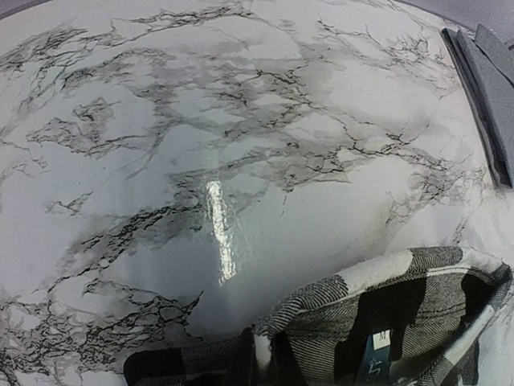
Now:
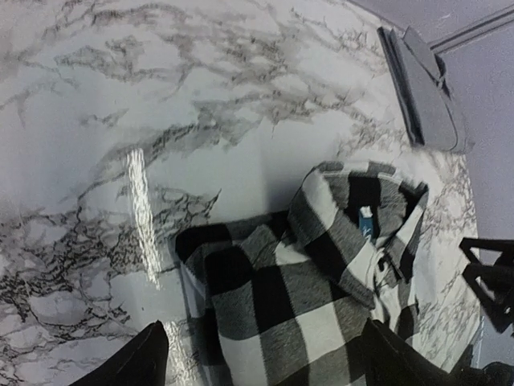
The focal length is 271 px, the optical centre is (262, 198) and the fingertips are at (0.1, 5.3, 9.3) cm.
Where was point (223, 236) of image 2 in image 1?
[175, 370]
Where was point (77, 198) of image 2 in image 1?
[47, 290]
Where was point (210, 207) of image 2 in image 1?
[187, 313]
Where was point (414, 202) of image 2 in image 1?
[486, 296]
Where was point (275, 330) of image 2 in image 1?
out of view
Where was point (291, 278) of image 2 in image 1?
out of view
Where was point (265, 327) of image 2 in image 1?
out of view
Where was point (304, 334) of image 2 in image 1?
out of view
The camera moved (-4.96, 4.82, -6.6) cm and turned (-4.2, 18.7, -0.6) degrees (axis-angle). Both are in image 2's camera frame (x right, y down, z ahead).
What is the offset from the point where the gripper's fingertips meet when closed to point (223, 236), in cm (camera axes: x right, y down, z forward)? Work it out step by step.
In image 1: (175, 370)
Lens distortion: large, but it has little effect on this depth
With the camera's turn undone = (175, 370) rotated by (4.2, -18.7, 0.6) degrees = (67, 369)
Parallax in x = 67 - 223 = -156 px
Pixels from centre = 67 - 262 = -195 px
Depth = (focal length × move right - pixels from centre × move ahead) / parallax = (271 × (-4.96) - (-195) × (-6.6)) / (-156) = (-1344.16 - 1287) / (-156) = -2631.16 / (-156) = 16.9 cm
Right of the camera = (x - centre x) × depth / focal length = (223 - 262) × 16.9 / 271 = -2.4 cm
Down from the camera = (y - centre y) × depth / focal length = (236 - 198) × 16.9 / 271 = 2.4 cm
From the fingertips = (right, down, depth) - fingertips = (-2.4, 2.4, 16.9) - (0.1, 5.3, 9.3) = (-2.5, -2.9, 7.6) cm
Between the fingers? no
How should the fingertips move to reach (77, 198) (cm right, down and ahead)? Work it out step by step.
In image 1: (47, 290)
Lens distortion: too large to triangulate
Depth by eye ≈ 14.6 cm
Right of the camera ≈ -11.8 cm
Down from the camera ≈ 0.0 cm
From the fingertips = (right, down, depth) - fingertips = (-11.8, 0.0, 14.6) - (0.1, 5.3, 9.3) = (-11.9, -5.3, 5.3) cm
Between the fingers? no
